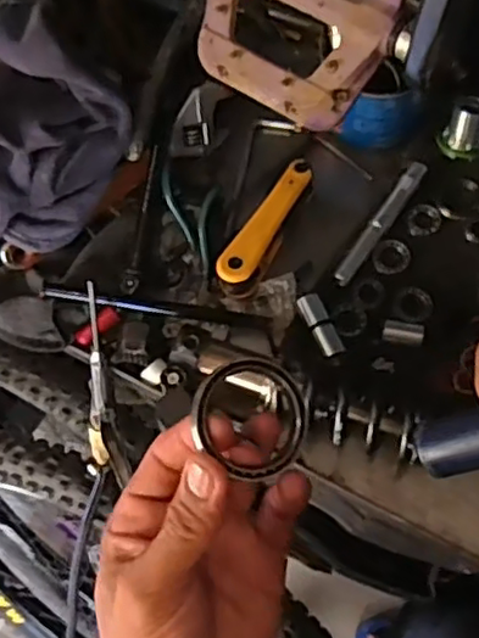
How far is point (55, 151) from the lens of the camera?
566 mm

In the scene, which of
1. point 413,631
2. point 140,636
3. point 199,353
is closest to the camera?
point 140,636

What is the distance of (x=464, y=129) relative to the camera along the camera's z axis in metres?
0.634

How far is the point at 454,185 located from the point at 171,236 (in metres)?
0.253

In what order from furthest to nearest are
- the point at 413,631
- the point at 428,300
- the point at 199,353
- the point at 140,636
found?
1. the point at 413,631
2. the point at 428,300
3. the point at 199,353
4. the point at 140,636

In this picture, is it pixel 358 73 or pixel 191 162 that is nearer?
pixel 358 73

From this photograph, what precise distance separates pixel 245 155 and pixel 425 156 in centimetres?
16.2

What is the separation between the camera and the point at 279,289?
0.622 meters

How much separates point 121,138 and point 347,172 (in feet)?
0.689

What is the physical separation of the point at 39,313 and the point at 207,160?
0.208 m

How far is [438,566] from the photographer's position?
0.778m

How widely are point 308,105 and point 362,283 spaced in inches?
11.89

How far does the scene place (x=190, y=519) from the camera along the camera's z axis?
1.002 ft

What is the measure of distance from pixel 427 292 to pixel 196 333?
207 mm

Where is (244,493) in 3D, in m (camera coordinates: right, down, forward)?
(0.002, 0.082, 0.355)

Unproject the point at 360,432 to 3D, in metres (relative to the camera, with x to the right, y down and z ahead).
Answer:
(0.090, 0.085, 0.558)

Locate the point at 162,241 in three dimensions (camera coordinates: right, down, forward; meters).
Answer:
(-0.064, -0.065, 0.625)

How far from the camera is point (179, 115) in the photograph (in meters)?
0.640

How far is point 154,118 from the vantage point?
615 millimetres

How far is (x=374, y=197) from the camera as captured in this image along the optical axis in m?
0.662

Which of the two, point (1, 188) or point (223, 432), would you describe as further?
point (1, 188)

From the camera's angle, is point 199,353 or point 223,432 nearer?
point 223,432

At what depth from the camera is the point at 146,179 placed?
62.6 centimetres
